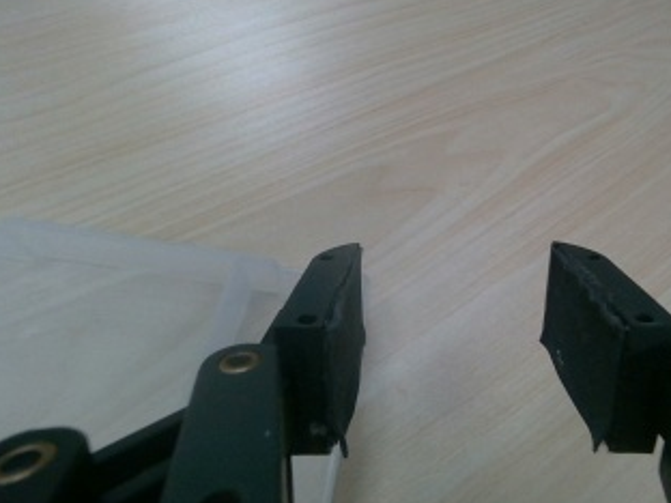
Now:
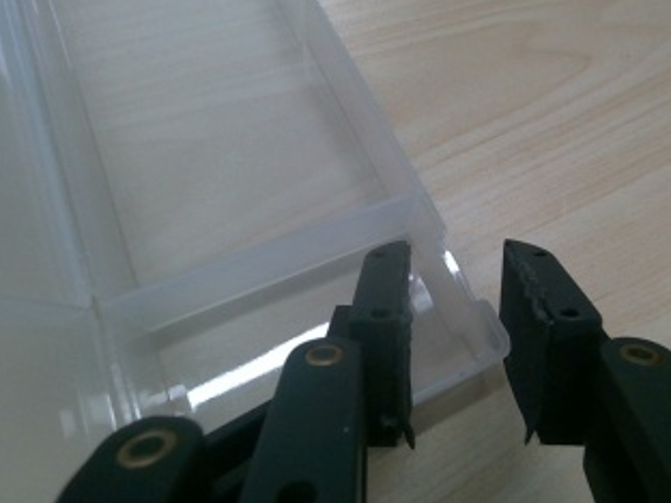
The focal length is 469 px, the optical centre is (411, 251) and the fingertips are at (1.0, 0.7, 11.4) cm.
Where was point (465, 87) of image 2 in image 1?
[324, 236]
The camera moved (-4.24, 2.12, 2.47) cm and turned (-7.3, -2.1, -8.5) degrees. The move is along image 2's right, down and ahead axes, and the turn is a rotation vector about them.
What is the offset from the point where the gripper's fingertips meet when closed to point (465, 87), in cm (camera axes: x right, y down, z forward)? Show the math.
Same point in image 1: (324, 236)
Lens distortion: small
Without the rotation = (324, 236) rotated by (7.3, 2.1, 8.5) degrees = (348, 164)
Disparity in x = 348 − 465 = -117 px
Pixels from centre = 348 − 411 = -63 px
Depth = (focal length × move right − pixels from centre × move ahead) ÷ disparity = (469 × (-4.24) − (-63) × 2.47) ÷ (-117) = (-1988.56 − (-155.61)) ÷ (-117) = -1832.95 ÷ (-117) = 15.7 cm
Right of the camera = (x − centre x) × depth ÷ focal length = (465 − 411) × 15.7 ÷ 469 = 1.8 cm
Down from the camera = (y − centre y) × depth ÷ focal length = (87 − 251) × 15.7 ÷ 469 = -5.5 cm
Offset = (right, down, depth) − fingertips = (1.8, -5.5, 15.7) − (1.0, 0.7, 11.4) = (0.8, -6.2, 4.3) cm
Would the fingertips close on that exact spot? no
